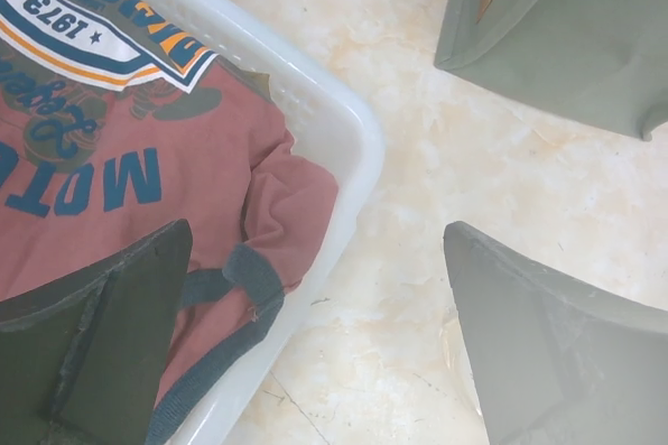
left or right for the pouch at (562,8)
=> Right
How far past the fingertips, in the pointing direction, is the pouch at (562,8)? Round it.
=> 19 centimetres
